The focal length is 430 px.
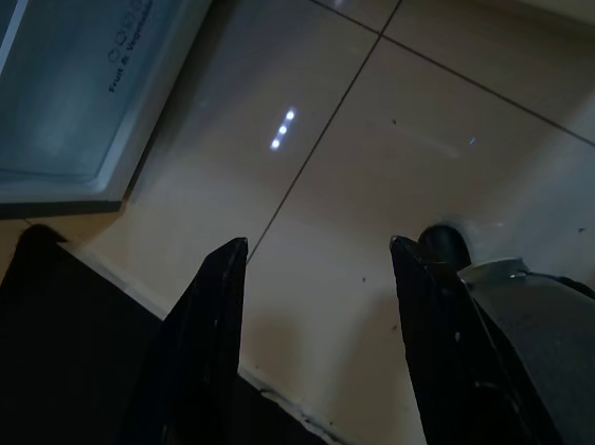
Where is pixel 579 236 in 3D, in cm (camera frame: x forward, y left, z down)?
(54.7, -35.5, 1.7)

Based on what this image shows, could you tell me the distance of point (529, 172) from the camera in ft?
1.826

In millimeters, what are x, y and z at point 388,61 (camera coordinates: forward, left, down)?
(594, -124, -223)

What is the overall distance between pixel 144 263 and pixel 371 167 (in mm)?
393

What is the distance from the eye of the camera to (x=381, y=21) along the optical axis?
59.1cm

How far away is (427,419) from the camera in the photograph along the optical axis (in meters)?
0.087

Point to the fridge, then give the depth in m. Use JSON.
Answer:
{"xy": [115, 74], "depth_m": 0.564}

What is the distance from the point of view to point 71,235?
744 millimetres

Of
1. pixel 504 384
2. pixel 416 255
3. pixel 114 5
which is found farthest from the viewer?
pixel 114 5

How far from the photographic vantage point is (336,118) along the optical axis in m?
0.620

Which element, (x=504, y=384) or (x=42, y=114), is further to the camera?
(x=42, y=114)

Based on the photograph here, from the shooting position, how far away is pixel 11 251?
0.789 metres

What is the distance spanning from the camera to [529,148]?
0.554m

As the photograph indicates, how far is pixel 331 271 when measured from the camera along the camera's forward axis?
24.87 inches

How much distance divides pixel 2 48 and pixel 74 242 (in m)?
0.412

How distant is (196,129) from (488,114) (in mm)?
414

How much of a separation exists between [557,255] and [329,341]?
323mm
